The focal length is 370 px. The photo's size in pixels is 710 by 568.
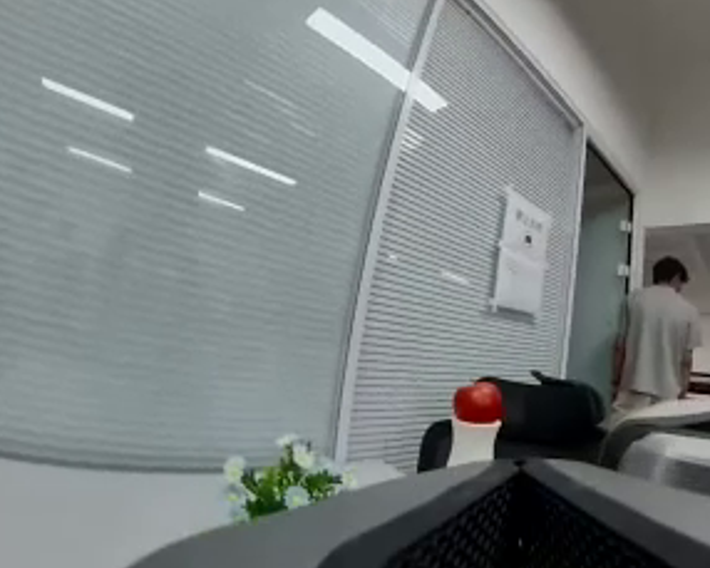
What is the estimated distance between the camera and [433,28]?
1.12 metres

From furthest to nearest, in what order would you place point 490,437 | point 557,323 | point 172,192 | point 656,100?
point 656,100 > point 557,323 > point 172,192 > point 490,437

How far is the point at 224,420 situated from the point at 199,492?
0.590 ft

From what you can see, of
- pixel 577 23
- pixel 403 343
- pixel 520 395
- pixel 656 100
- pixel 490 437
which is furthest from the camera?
pixel 656 100

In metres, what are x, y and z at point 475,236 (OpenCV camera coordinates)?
(0.412, -0.168, 1.275)

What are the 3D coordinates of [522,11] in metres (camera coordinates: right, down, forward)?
(0.674, -1.315, 1.408)

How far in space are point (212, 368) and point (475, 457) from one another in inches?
23.51

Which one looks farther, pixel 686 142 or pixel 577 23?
pixel 686 142

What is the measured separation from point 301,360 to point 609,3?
2797 mm

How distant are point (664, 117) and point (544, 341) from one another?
7.767 ft

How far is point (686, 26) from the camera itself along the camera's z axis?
1558 mm

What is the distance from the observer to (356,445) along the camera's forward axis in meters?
1.02

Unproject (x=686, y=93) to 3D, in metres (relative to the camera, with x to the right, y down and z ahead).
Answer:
(2.497, -1.618, 1.976)

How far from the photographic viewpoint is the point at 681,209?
190.8 cm

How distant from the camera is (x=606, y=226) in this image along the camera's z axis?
221.5 centimetres

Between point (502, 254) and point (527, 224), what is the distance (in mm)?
214

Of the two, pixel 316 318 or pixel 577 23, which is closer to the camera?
pixel 316 318

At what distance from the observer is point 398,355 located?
1.11 m

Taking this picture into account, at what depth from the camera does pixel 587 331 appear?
2171 mm

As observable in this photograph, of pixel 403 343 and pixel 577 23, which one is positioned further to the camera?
pixel 577 23

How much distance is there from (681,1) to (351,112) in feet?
8.09

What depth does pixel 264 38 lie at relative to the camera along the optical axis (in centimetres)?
89.9

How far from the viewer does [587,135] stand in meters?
1.68
